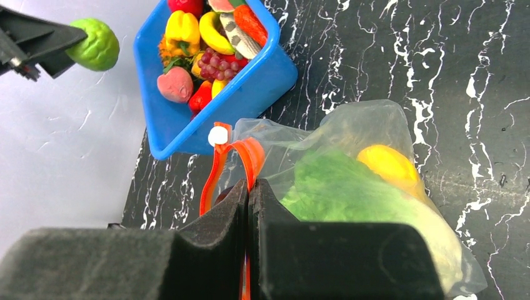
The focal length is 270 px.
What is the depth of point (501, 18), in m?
0.322
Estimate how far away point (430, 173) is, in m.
0.329
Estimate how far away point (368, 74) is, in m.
0.408
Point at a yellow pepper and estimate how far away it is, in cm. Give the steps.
Pixel: (182, 34)
Edge pixels: (165, 33), (199, 33)
Apparent size = 199 − 165 = 34 px
True size ≈ 6.8 cm
Distance = focal length × true size ÷ apparent size = 270 × 6.8 ÷ 34 = 54.0 cm
